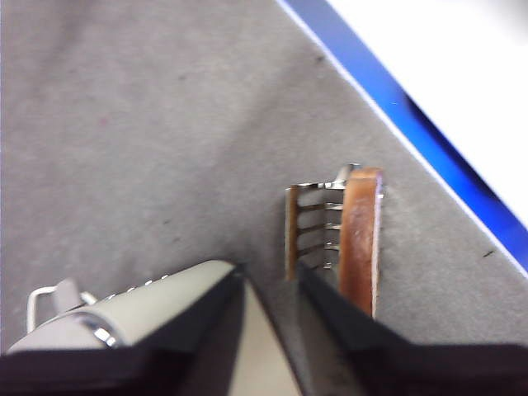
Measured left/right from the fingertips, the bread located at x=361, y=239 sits 4.7 cm to the right.
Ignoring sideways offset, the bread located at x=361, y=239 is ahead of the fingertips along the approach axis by 7.1 cm.
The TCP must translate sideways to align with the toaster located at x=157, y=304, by 8.4 cm to the left.
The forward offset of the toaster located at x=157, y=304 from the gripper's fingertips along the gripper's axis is 12.7 cm.
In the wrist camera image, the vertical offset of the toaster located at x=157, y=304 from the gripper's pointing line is 9.9 cm down.
